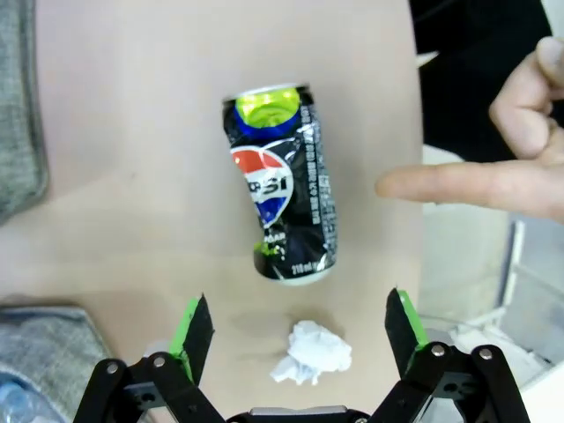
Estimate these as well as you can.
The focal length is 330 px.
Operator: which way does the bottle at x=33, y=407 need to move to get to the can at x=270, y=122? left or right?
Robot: right
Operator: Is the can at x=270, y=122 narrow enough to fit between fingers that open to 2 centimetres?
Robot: nope
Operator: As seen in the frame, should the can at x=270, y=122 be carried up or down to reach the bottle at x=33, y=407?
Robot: down
